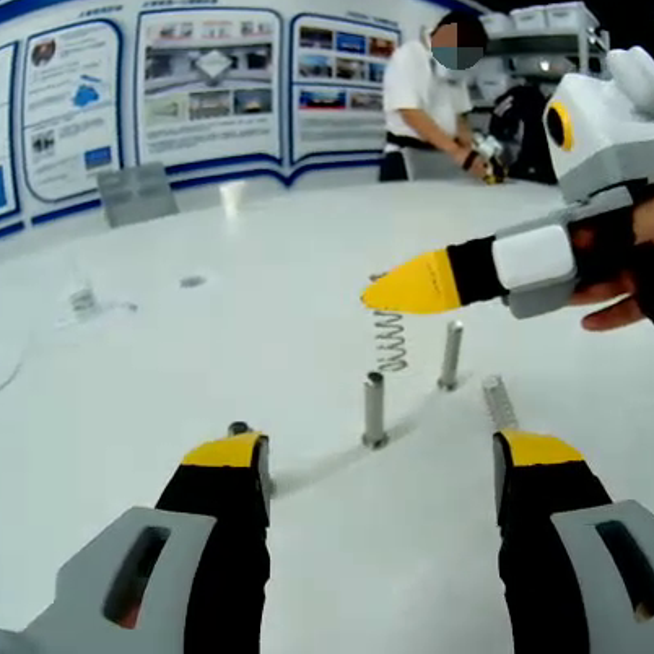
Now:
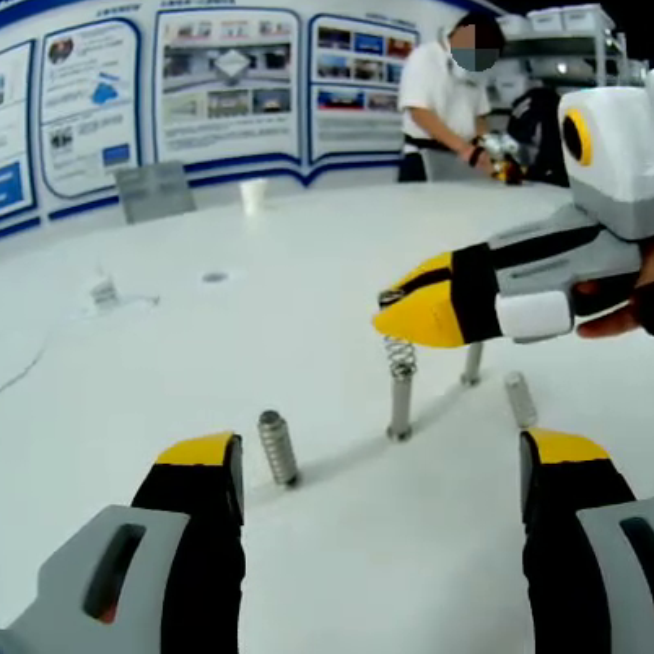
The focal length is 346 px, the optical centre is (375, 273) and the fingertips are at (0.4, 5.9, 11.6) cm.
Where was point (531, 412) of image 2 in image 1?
[510, 415]
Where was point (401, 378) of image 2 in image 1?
[373, 384]
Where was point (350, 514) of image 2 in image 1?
[326, 523]
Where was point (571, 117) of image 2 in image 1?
[554, 108]
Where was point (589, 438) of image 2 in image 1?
[562, 439]
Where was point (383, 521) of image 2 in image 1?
[359, 529]
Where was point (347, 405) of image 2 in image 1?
[322, 412]
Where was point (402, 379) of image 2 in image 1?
[374, 386]
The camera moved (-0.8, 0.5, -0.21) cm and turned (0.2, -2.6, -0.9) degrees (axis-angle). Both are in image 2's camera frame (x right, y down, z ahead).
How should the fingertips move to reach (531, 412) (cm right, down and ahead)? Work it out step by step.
Match in image 1: (510, 415)
Lens distortion: too large to triangulate
Depth ≈ 21.8 cm
Right of the camera ≈ 11.3 cm
Down from the camera ≈ 10.1 cm
From the fingertips = (right, down, depth) - fingertips = (11.3, 10.1, 21.8) - (0.4, 5.9, 11.6) = (10.9, 4.2, 10.2) cm
Between the fingers? no
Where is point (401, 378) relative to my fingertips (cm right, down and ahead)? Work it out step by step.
Match in image 1: (373, 384)
Lens distortion: small
Without the rotation = (373, 384) rotated by (-0.2, 2.6, 0.9) degrees = (387, 385)
Parallax in x = 387 - 401 = -14 px
Pixels from centre = 387 - 375 = 12 px
Depth = (focal length · move right - pixels from centre · move ahead) / parallax = (346 · (-0.8) - 12 · (-0.21)) / (-14) = (-276.8 - (-2.52)) / (-14) = -274.28 / (-14) = 19.6 cm
Right of the camera ≈ 1.5 cm
Down from the camera ≈ 6.1 cm
From the fingertips = (right, down, depth) - fingertips = (1.5, 6.1, 19.6) - (0.4, 5.9, 11.6) = (1.1, 0.2, 8.0) cm
Between the fingers? no
